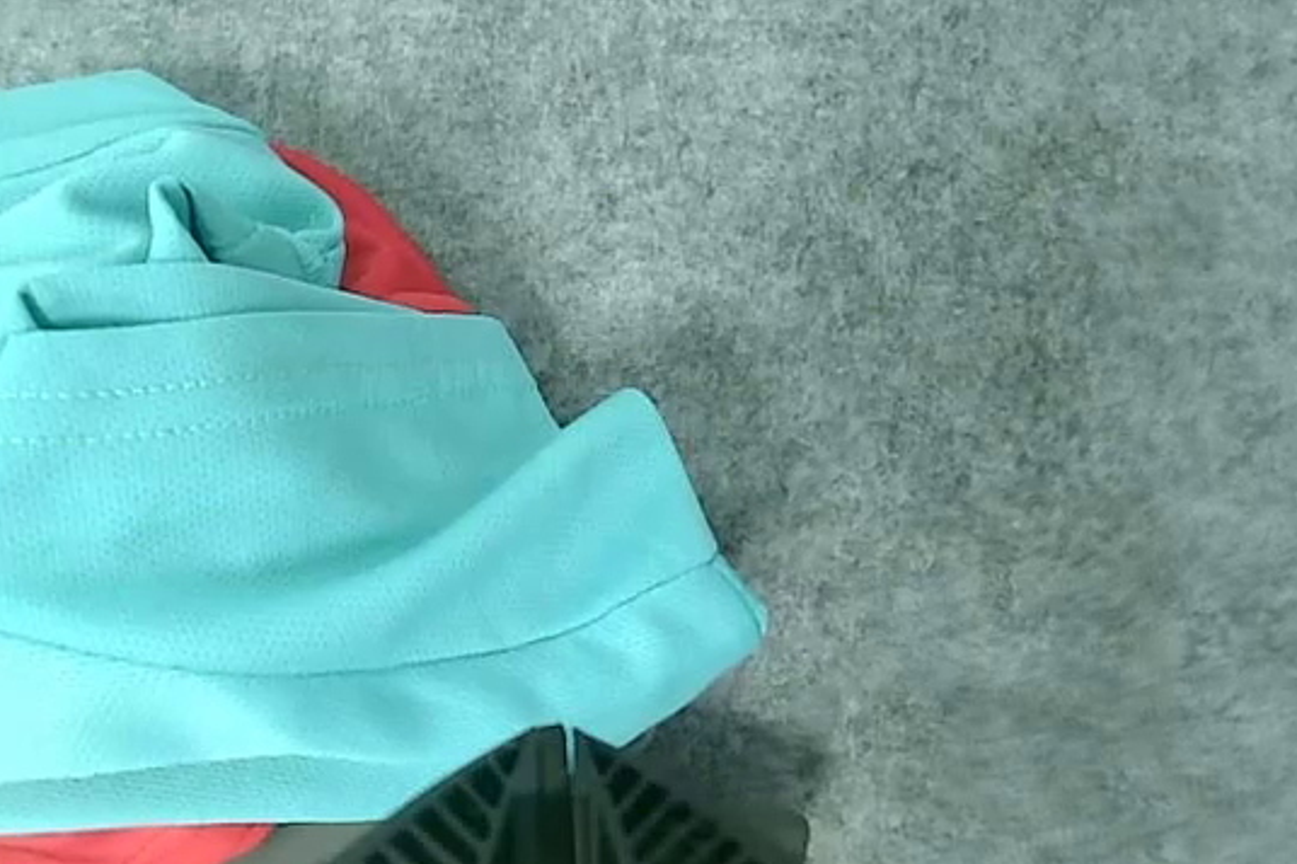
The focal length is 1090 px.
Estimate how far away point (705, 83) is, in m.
0.252
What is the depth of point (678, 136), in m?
0.253
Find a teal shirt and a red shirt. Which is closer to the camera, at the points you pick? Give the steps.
Teal shirt: at (226, 526), depth ≈ 17.4 cm
Red shirt: at (371, 243), depth ≈ 22.7 cm
Comparison: 17.4 < 22.7
Answer: teal shirt
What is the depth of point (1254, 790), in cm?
26.1
